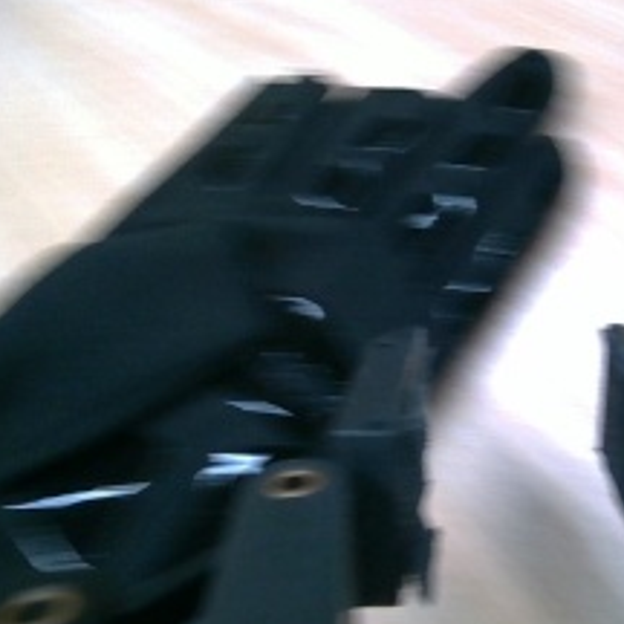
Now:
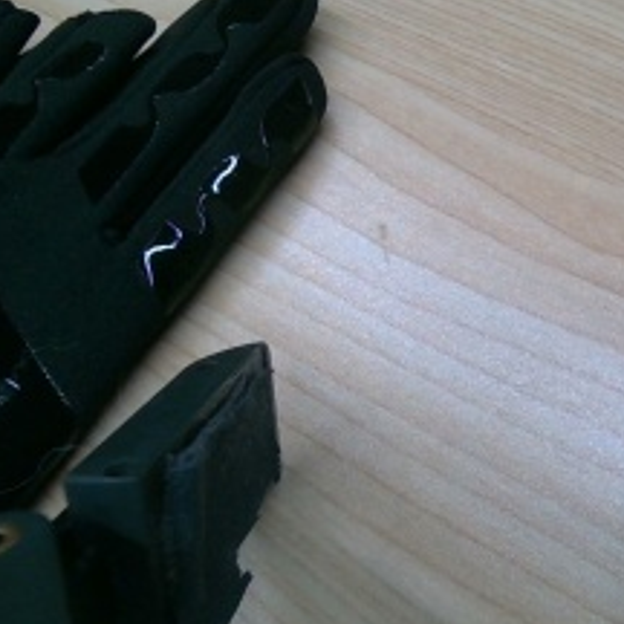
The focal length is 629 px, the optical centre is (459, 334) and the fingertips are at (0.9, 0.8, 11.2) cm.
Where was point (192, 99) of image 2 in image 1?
[471, 172]
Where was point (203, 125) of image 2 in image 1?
[481, 195]
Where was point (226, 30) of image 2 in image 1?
[495, 112]
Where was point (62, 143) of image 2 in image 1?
[375, 205]
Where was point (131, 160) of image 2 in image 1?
[425, 223]
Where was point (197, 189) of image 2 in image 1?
[476, 250]
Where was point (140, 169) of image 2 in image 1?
[432, 230]
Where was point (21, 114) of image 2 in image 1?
[344, 178]
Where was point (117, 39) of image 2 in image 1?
[404, 115]
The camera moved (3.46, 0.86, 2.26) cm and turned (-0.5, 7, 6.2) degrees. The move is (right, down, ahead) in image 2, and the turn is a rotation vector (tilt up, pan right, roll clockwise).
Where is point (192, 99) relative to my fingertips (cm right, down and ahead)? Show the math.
In image 1: (471, 172)
Lens distortion: small
Without the rotation = (471, 172) rotated by (0.5, -7, -6.2) degrees = (376, 169)
Disparity in x = 376 - 192 = 184 px
Pixels from centre = 376 - 459 = -83 px
Depth = (focal length × move right - pixels from centre × move ahead) / disparity = (629 × 3.46 - (-83) × 2.26) / 184 = (2176.34 - (-187.58)) / 184 = 2363.92 / 184 = 12.8 cm
Right of the camera = (x - centre x) × depth / focal length = (192 - 459) × 12.8 / 629 = -5.4 cm
Down from the camera = (y - centre y) × depth / focal length = (99 - 334) × 12.8 / 629 = -4.8 cm
From the fingertips = (right, down, depth) - fingertips = (-5.4, -4.8, 12.8) - (0.9, 0.8, 11.2) = (-6.3, -5.6, 1.6) cm
Is that point where the fingertips would close? no
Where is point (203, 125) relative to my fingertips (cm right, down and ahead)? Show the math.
In image 1: (481, 195)
Lens distortion: small
Without the rotation = (481, 195) rotated by (0.5, -7, -6.2) degrees = (389, 191)
Disparity in x = 389 - 203 = 186 px
Pixels from centre = 389 - 459 = -70 px
Depth = (focal length × move right - pixels from centre × move ahead) / disparity = (629 × 3.46 - (-70) × 2.26) / 186 = (2176.34 - (-158.2)) / 186 = 2334.54 / 186 = 12.6 cm
Right of the camera = (x - centre x) × depth / focal length = (203 - 459) × 12.6 / 629 = -5.1 cm
Down from the camera = (y - centre y) × depth / focal length = (125 - 334) × 12.6 / 629 = -4.2 cm
From the fingertips = (right, down, depth) - fingertips = (-5.1, -4.2, 12.6) - (0.9, 0.8, 11.2) = (-6.0, -5.0, 1.4) cm
Is that point where the fingertips would close? no
